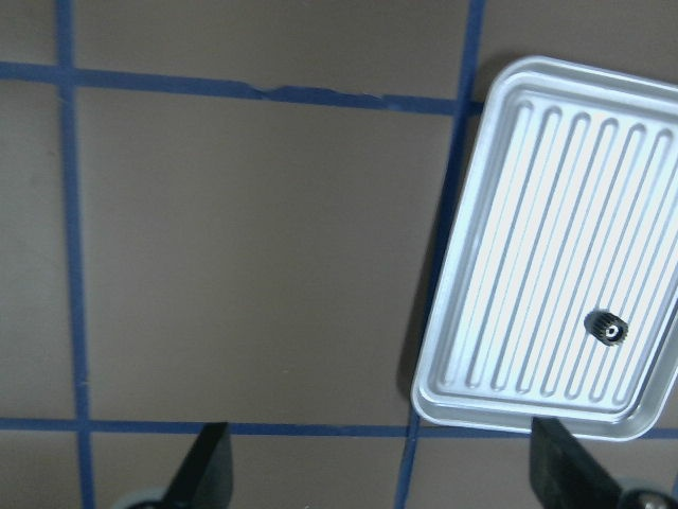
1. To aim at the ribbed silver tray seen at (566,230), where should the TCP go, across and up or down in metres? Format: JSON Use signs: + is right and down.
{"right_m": 0.142, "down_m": -0.054}
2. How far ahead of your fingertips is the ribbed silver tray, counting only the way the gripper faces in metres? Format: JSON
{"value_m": 0.186}
